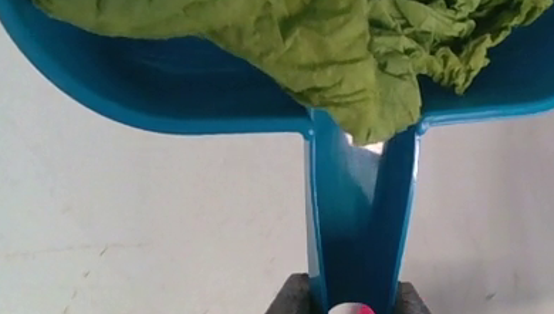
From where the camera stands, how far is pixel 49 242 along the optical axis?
0.42 metres

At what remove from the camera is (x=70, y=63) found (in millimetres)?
108

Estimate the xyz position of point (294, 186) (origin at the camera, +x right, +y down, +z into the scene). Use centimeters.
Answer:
(1.7, 2.6, 51.8)

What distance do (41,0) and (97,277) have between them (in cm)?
35.0

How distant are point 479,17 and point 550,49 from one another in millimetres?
24

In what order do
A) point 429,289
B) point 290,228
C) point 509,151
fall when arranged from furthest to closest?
point 509,151, point 429,289, point 290,228

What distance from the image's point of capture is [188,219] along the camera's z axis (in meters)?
0.47

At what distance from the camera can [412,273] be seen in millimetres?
551

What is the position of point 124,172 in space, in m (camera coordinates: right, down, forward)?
(-0.106, 0.012, 0.456)

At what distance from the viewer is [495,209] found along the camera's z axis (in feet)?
2.05

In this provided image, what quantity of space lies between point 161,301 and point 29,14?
0.36 m

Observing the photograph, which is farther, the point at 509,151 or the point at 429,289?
the point at 509,151

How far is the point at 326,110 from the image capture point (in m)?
0.10

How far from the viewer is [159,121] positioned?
0.359 feet

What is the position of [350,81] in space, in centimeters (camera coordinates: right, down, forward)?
(1.2, -1.2, 9.9)

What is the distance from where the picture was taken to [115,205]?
1.464ft

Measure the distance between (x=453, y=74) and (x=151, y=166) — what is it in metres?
0.38

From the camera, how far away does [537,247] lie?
0.64m

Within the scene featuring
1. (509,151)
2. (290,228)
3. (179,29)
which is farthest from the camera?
(509,151)

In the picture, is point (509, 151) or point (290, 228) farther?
point (509, 151)

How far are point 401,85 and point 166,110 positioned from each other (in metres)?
0.04

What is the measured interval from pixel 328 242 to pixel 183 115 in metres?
0.04

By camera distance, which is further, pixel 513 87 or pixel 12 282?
pixel 12 282
